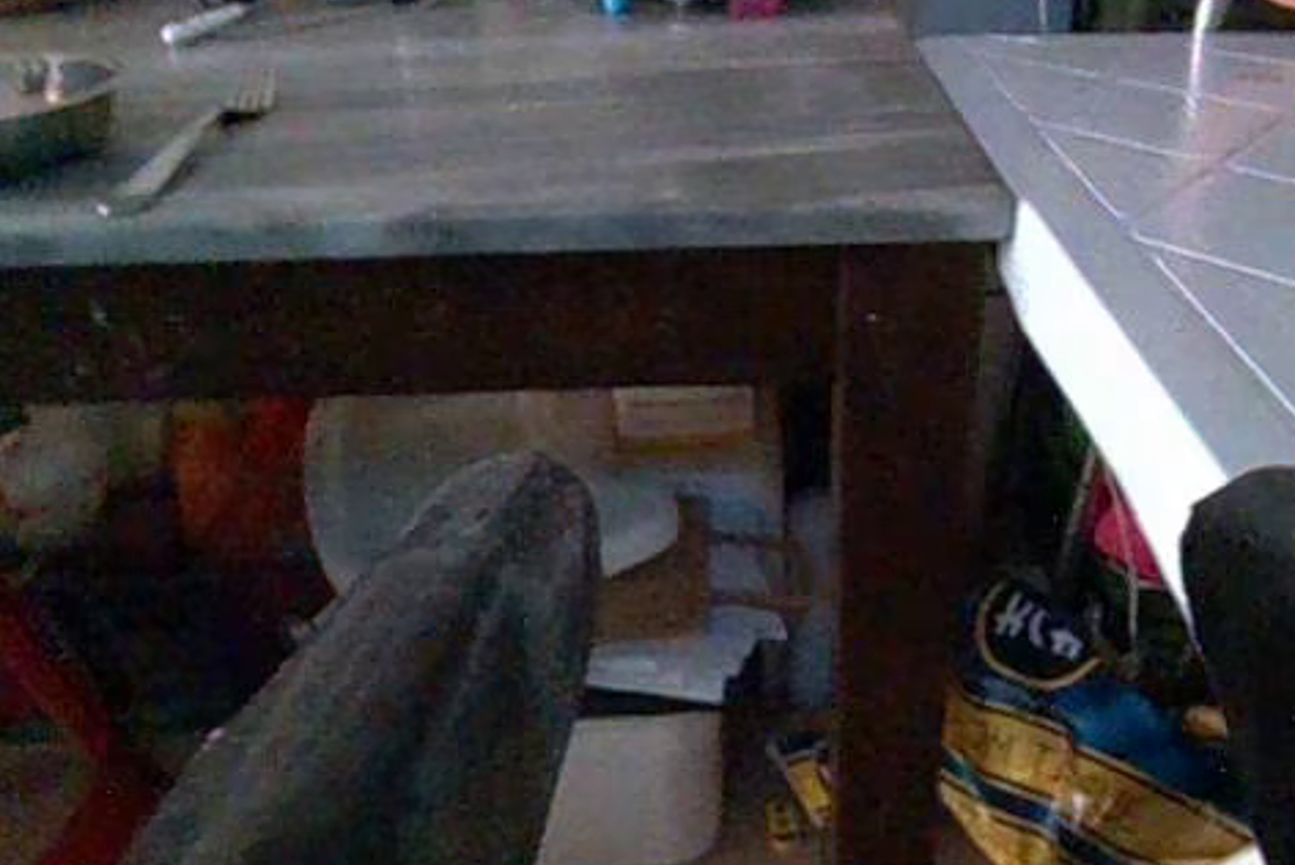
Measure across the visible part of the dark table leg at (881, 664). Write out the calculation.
Real size ≈ 6.1 cm
Endpoints: (838, 662), (953, 668)
Size in pixels = √((953 - 838)² + (668 - 662)²) = 115 px
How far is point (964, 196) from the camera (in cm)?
44.4
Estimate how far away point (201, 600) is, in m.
1.01
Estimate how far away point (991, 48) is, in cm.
69.2
